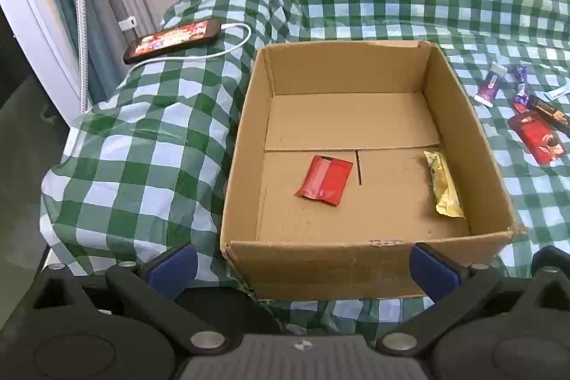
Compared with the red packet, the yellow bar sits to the right in the photo.
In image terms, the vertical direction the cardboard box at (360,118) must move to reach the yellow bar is down.
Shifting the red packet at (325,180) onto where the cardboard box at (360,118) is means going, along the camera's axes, 2.4 inches to the right, 3.7 inches up and 3.3 inches forward.
